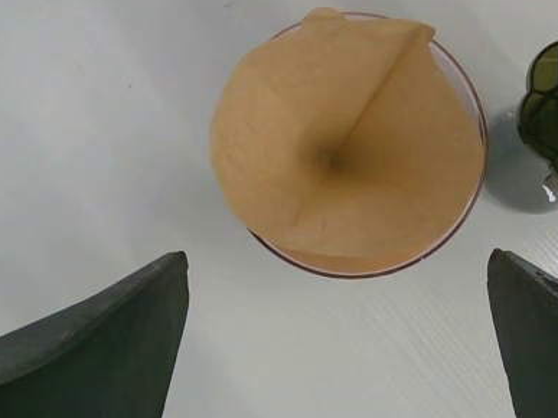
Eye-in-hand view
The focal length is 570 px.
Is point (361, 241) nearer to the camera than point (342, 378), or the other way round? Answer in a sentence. Of point (342, 378) and point (361, 241), the one in front from the camera's view is point (361, 241).
